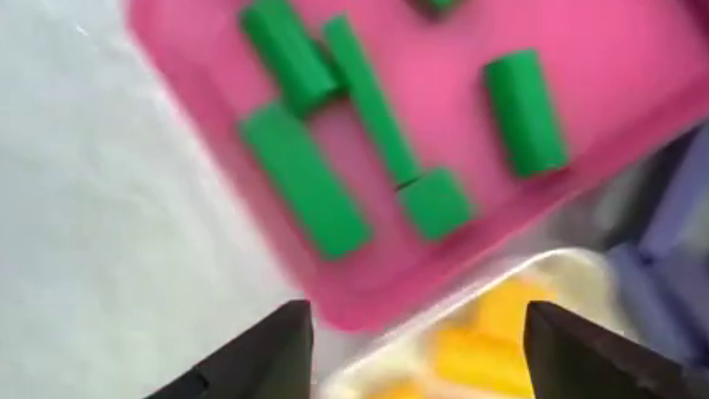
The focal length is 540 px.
> Would you say point column 49, row 42 lies more than 16cm from where the camera is? (yes/no)
yes
> In terms of depth, which comes first from the camera: point column 469, row 29 or point column 633, row 393?
point column 633, row 393
> Find the distance between point column 17, row 379 and the camera.
31.8cm
